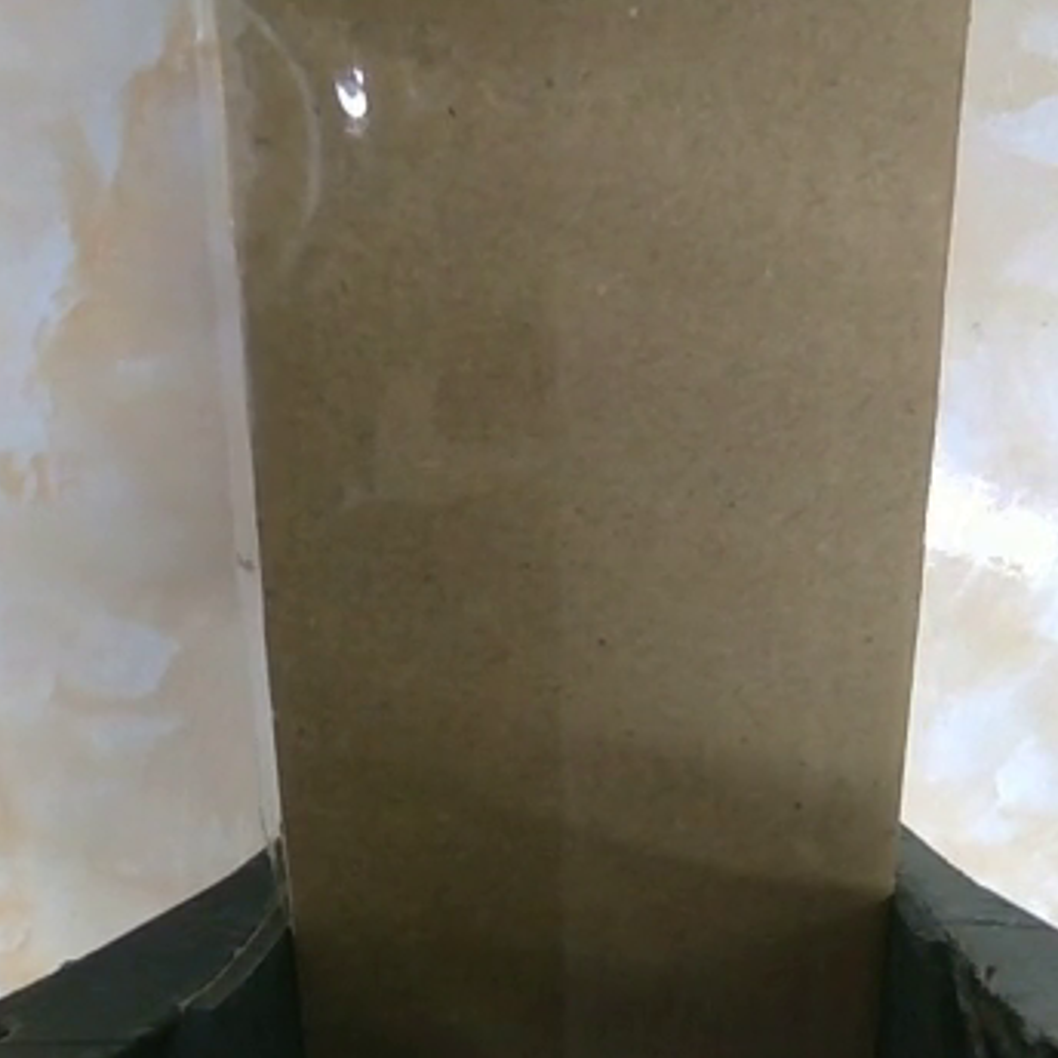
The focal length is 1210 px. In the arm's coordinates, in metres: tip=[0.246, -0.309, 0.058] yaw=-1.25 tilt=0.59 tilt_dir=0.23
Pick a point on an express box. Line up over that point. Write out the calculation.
Express box: at (595, 382)
Going straight down, the gripper lands at: (601, 811)
Gap right in the picture ≈ -0.002 m
Gap up in the picture ≈ 0.054 m
Picture right, in the arm's axes = (cos(yaw), sin(yaw)) = (cos(-1.25), sin(-1.25)) = (0.315, -0.949)
Picture up, in the arm's axes = (-sin(yaw), cos(yaw)) = (0.949, 0.315)
Move = gap right × picture right + gap up × picture up = -0.002 × (0.315, -0.949) + 0.054 × (0.949, 0.315) = (0.051, 0.019) m
Target = tip + move = (0.246, -0.309) + (0.051, 0.019) = (0.297, -0.290) m
Length of the move = √(0.051² + 0.019²) = 0.054 m
Lined up already (within 0.02 m)? 0.054 ≥ 0.02, so no
